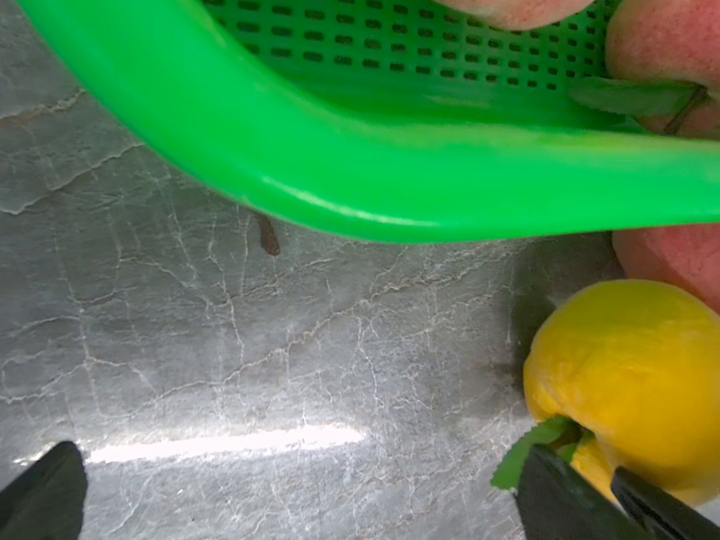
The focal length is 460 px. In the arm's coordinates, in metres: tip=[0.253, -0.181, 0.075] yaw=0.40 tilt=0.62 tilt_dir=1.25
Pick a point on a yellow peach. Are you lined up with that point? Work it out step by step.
Yellow peach: at (641, 386)
Spot straight below the gripper: (212, 367)
Error right in the image ≈ 0.131 m
Error up in the image ≈ -0.008 m
Image right, in the arm's axes = (cos(yaw), sin(yaw)) = (cos(0.40), sin(0.40)) = (0.921, 0.389)
Image up, in the arm's axes = (-sin(yaw), cos(yaw)) = (-0.389, 0.921)
Move = error right * image right + error up * image up = 0.131 * (0.921, 0.389) + (-0.008) * (-0.389, 0.921) = (0.124, 0.044) m
Goal = tip + move = (0.253, -0.181) + (0.124, 0.044) = (0.377, -0.137) m
Length of the move = sqrt(0.124^2 + 0.044^2) = 0.132 m
Lined up (within 0.02 m)? 0.132 >= 0.02, so no
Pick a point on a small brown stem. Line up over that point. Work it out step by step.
Small brown stem: at (269, 237)
Spot straight below the gripper: (212, 367)
Error right in the image ≈ 0.020 m
Error up in the image ≈ 0.040 m
Image right, in the arm's axes = (cos(yaw), sin(yaw)) = (cos(0.40), sin(0.40)) = (0.921, 0.389)
Image up, in the arm's axes = (-sin(yaw), cos(yaw)) = (-0.389, 0.921)
Move = error right * image right + error up * image up = 0.020 * (0.921, 0.389) + 0.040 * (-0.389, 0.921) = (0.003, 0.045) m
Goal = tip + move = (0.253, -0.181) + (0.003, 0.045) = (0.256, -0.136) m
Length of the move = sqrt(0.003^2 + 0.045^2) = 0.045 m
Lined up already (within 0.02 m)? 0.045 >= 0.02, so no
